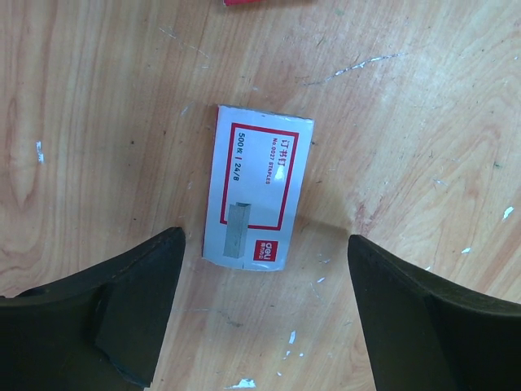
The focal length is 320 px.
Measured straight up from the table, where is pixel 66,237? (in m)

0.000

